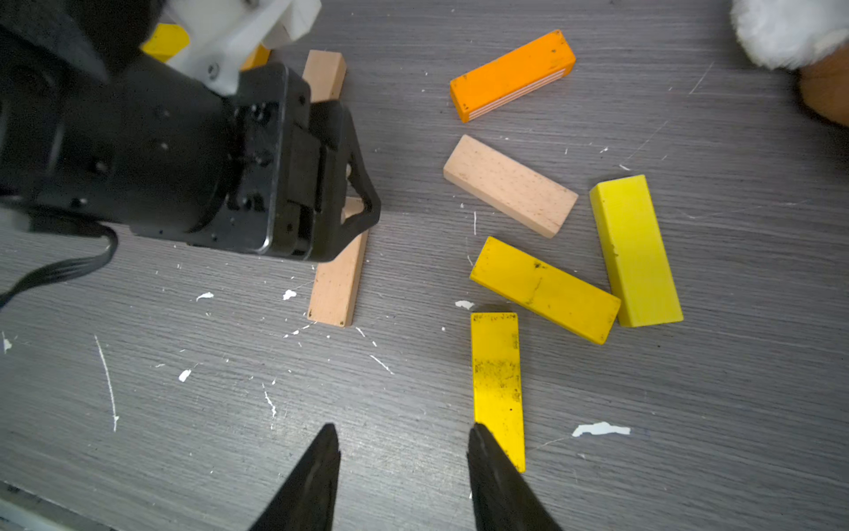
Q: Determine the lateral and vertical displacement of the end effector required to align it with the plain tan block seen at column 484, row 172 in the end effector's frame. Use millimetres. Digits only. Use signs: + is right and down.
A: [50, -50]
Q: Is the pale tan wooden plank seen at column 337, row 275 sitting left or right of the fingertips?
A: left
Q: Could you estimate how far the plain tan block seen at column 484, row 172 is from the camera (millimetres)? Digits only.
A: 211
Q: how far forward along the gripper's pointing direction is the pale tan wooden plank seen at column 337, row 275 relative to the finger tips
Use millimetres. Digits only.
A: 129
